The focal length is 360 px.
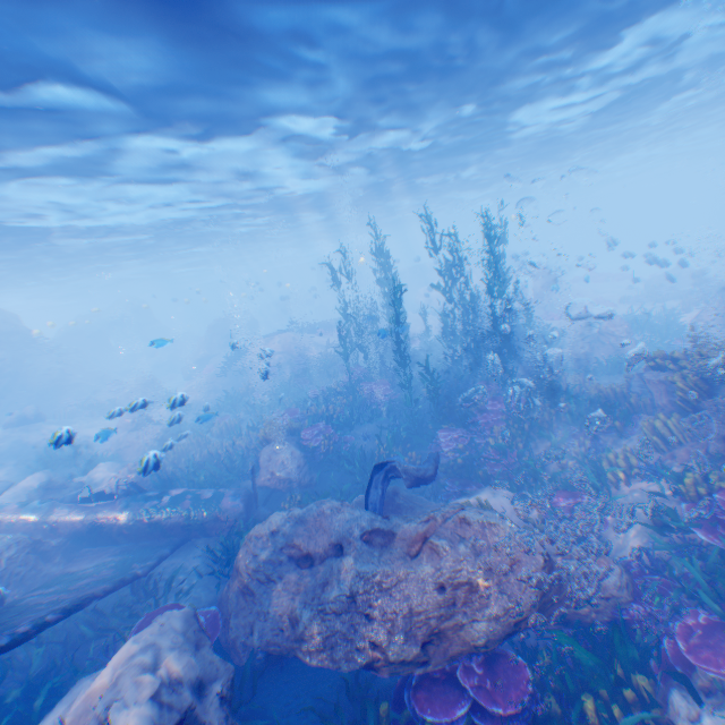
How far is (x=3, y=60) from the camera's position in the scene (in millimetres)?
8344

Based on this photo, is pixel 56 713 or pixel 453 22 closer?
pixel 56 713

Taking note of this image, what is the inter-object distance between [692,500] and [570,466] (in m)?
3.40

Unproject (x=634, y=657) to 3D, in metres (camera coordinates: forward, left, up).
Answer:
(5.23, -3.93, -4.26)

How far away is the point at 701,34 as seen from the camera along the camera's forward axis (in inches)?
564

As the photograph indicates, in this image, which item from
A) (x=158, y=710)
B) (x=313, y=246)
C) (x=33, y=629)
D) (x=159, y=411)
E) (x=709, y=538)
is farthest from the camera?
(x=313, y=246)

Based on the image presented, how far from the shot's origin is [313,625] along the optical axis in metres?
5.89

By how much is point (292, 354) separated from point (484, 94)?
59.3 ft

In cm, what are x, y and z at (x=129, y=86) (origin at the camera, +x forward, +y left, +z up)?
(1016, 653, 773)

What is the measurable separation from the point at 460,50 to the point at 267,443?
14.9 meters

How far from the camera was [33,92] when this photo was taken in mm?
9570

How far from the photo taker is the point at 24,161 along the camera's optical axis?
1294 centimetres

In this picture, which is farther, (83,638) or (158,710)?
(83,638)

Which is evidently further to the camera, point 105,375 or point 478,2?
point 105,375

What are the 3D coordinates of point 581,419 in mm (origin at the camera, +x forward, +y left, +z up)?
(11203, -6774, -1768)

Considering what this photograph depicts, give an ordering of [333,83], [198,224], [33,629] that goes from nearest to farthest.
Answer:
[33,629]
[333,83]
[198,224]

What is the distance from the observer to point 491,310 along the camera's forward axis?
13.4 meters

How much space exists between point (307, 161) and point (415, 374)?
12.6 meters

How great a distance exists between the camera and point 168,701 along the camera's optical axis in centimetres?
449

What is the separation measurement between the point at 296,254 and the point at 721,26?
54.3 meters

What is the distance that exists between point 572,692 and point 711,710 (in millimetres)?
1610

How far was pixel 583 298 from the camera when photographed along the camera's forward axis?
1294 inches

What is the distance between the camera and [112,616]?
808 cm
